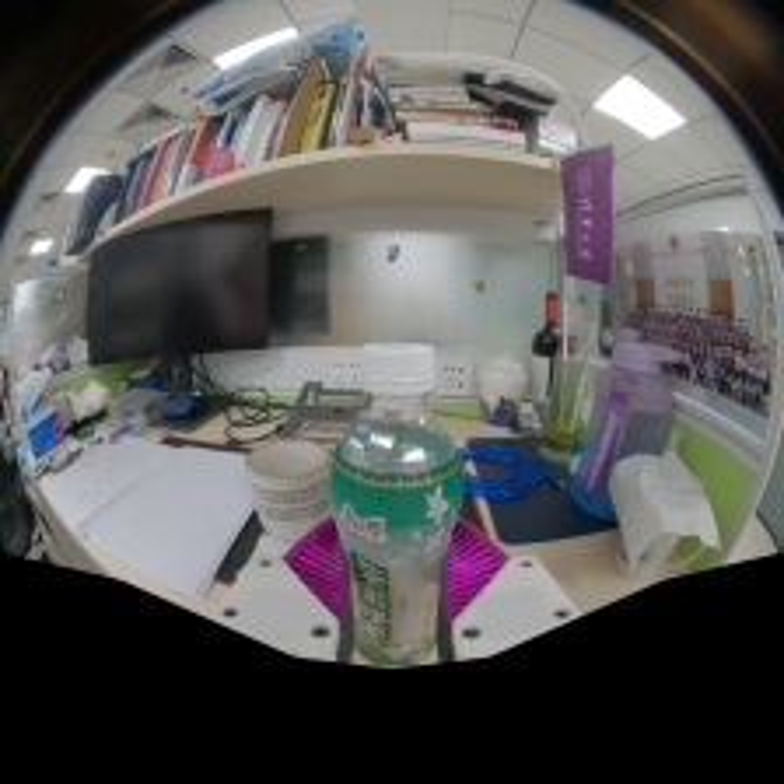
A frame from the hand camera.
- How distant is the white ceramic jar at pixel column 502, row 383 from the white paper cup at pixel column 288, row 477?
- roughly 42.5 centimeters
